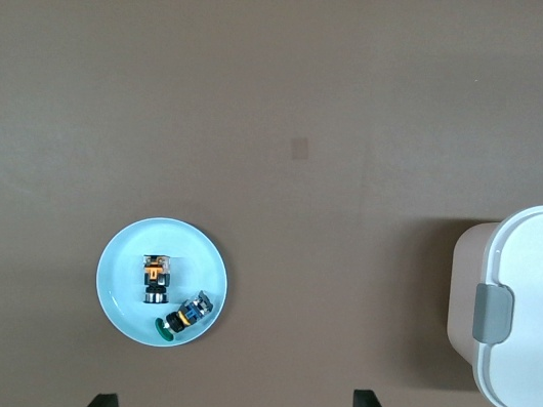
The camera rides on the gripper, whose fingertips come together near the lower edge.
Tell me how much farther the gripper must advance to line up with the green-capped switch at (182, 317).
37.7 cm
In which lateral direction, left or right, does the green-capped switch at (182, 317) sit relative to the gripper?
Left
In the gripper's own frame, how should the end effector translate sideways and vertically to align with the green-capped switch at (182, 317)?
Left: 10.1 cm / down: 6.3 cm
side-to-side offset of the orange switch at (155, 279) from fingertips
Left: 13.7 cm
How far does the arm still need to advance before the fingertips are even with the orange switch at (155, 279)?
37.5 cm
